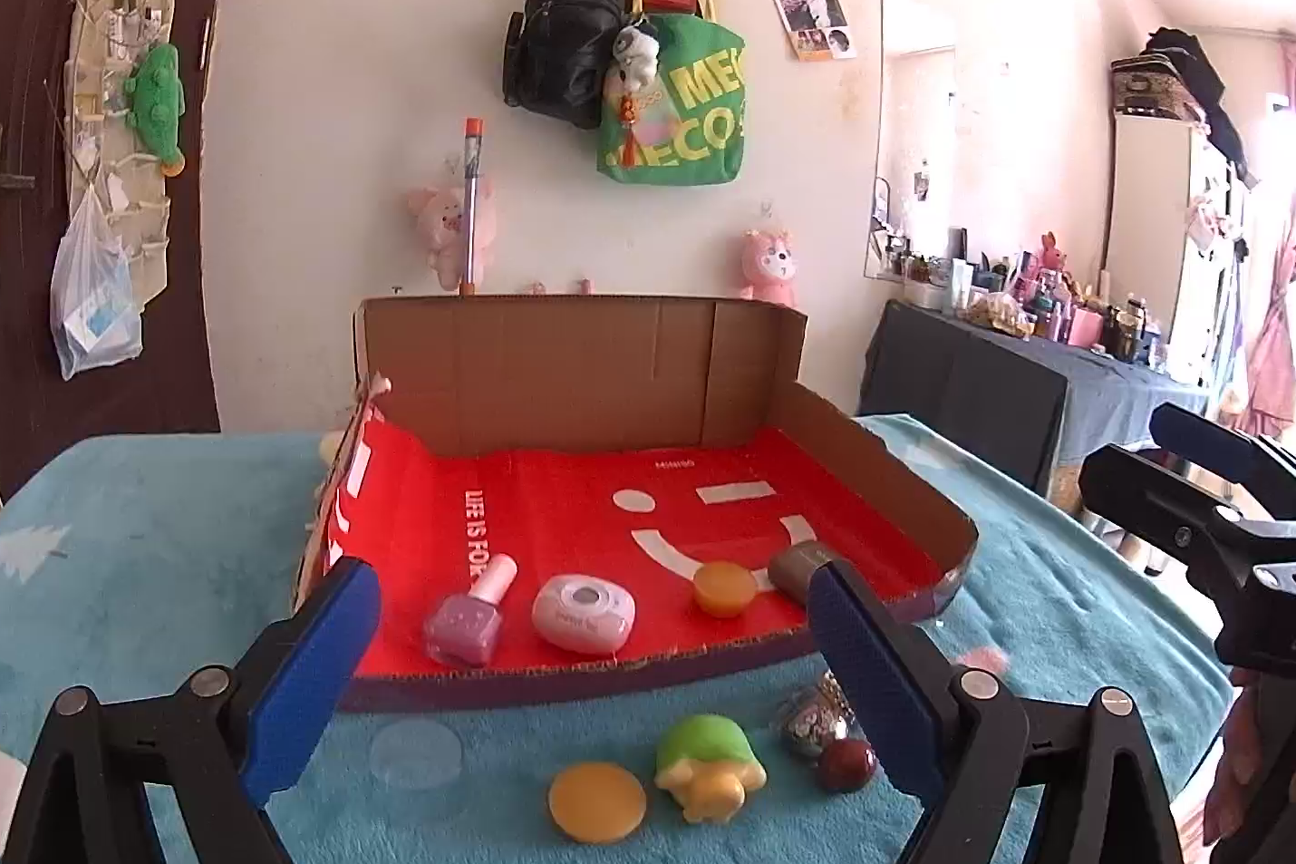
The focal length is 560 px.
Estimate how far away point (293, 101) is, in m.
1.030
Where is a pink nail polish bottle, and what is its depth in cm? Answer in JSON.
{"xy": [468, 619], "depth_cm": 25.8}
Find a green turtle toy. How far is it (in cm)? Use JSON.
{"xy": [708, 760], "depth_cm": 18.1}
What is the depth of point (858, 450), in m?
0.377
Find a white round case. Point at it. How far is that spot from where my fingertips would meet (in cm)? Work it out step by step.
Where the fingertips would meet: at (589, 554), depth ≈ 13.1 cm
White round case: at (583, 612), depth ≈ 26.3 cm
Ahead = object depth - fingertip depth = 26.3 - 13.1 = 13.2 cm
Right of the fingertips ≈ -0.3 cm
Down from the fingertips ≈ 6.5 cm
Distance = √(ahead² + right² + down²) = √(13.2² + (-0.3)² + 6.5²) = 14.7 cm
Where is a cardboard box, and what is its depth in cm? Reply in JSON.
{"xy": [578, 366], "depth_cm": 45.0}
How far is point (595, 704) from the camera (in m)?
0.240
